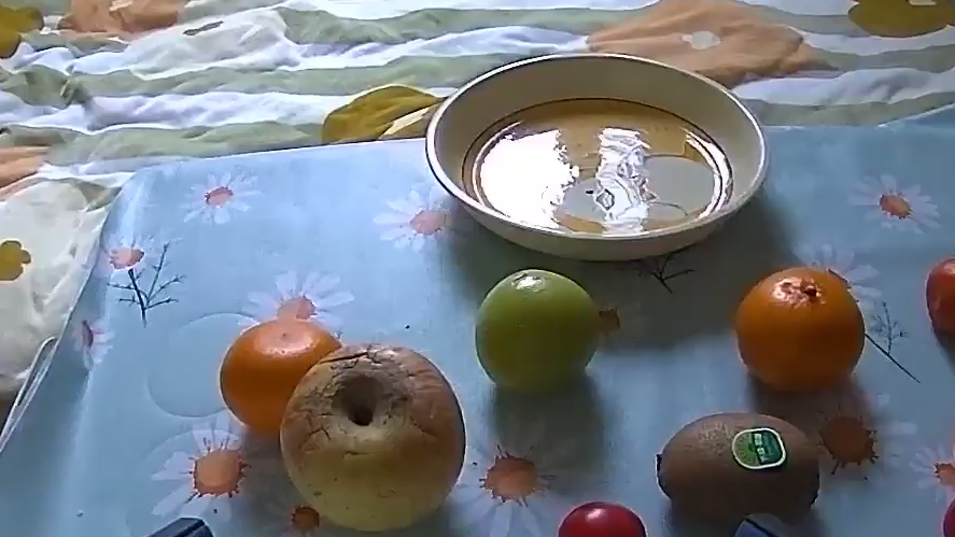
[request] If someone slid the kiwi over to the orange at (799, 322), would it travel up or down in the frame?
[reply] Up.
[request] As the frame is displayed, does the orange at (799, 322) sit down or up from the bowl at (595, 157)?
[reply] Down.
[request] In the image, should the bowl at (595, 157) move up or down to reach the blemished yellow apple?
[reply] Down.
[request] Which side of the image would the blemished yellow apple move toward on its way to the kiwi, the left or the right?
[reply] Right.
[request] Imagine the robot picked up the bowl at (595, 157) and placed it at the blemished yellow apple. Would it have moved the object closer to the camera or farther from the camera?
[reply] Closer.
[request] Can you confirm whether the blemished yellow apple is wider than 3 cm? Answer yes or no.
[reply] Yes.
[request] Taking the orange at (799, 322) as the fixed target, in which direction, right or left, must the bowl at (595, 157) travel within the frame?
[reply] Right.
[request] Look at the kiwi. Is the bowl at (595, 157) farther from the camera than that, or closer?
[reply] Farther.
